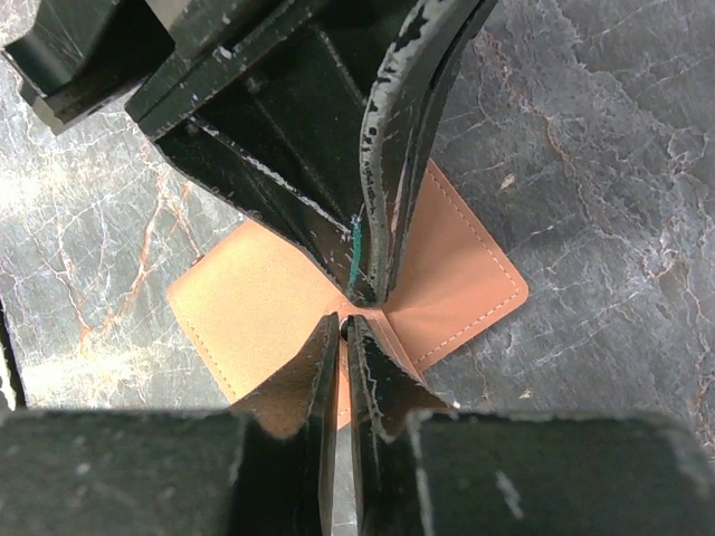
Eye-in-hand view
checking depth order, the spot at 6,341 or the spot at 377,112 nearer the camera?
The spot at 377,112

Quick one: depth of the spot at 335,66?
7.8 cm

Please report the distance between the lens and the spot at 223,227.
18.6 cm

How far is the spot at 504,46 from where the picture was taken?
15.7 cm

I'd like to know the distance between the spot at 0,277 and the spot at 223,227.
11.5 cm

How much distance separates the camera from the spot at 0,277?
21.3 cm

How far is the spot at 103,120 from me, looking through this camera?
19.3 cm

